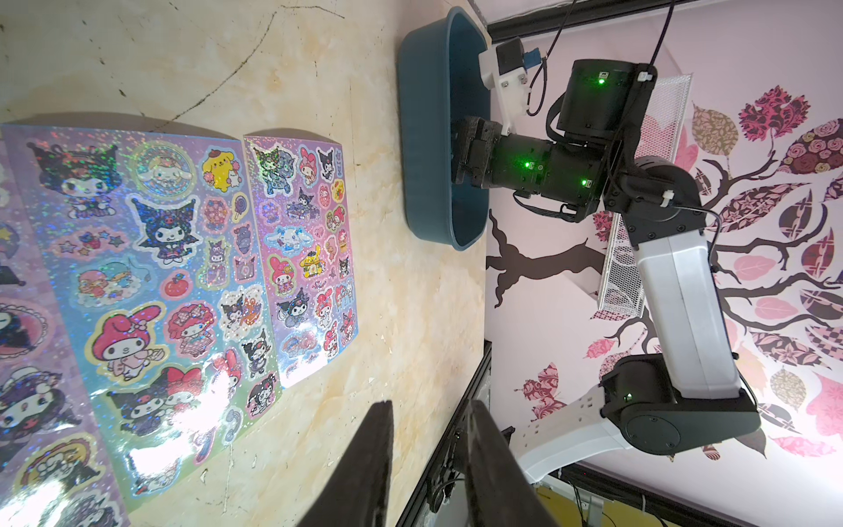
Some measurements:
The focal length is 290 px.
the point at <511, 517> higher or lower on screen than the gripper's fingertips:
lower
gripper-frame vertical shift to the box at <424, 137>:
50 millimetres up
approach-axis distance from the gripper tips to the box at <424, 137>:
259 millimetres
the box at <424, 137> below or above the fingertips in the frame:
above
